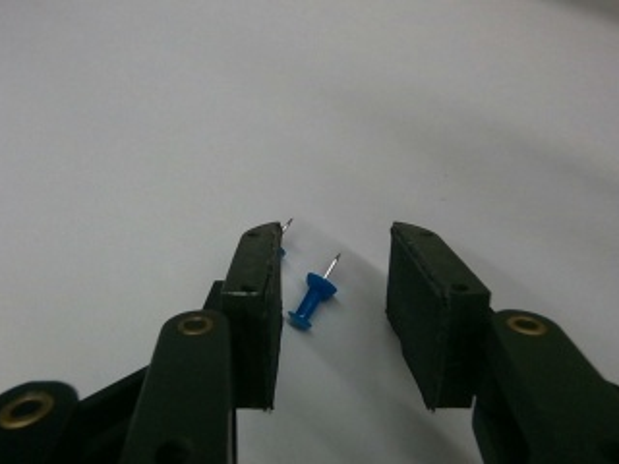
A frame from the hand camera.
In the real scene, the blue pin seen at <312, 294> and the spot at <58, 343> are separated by 71 millimetres, point to point.
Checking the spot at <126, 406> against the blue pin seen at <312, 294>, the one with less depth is the spot at <126, 406>.
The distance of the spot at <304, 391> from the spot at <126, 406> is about 52 millimetres.
